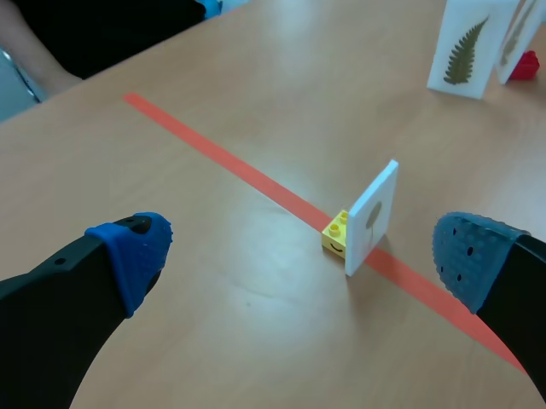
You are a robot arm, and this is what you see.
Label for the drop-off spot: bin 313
**Question:** Find the distance between point (448,150) and the camera. Measure in centimeters.
**Answer:** ~34.7 centimetres

**Question:** distance from camera to point (90,131)? Measure in centimeters.
**Answer:** ~41.9 centimetres

**Question:** I'm checking: the small yellow brick located at (334,234) further than 50 centimetres from the camera? Return a boolean.
**Answer:** false

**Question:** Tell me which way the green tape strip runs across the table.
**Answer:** The strip is red, running diagonally from upper left to lower right.

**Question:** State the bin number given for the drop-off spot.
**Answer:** Bin 313

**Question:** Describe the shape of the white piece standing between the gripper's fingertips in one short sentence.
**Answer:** It is a thin, flat, four-sided panel.

**Question:** Measure how far the small yellow brick located at (334,234) and point (174,42) are from each other. Measure in centimeters.
**Answer:** ~46.8 centimetres

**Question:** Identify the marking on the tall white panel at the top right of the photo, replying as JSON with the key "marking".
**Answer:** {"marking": "fern leaf"}

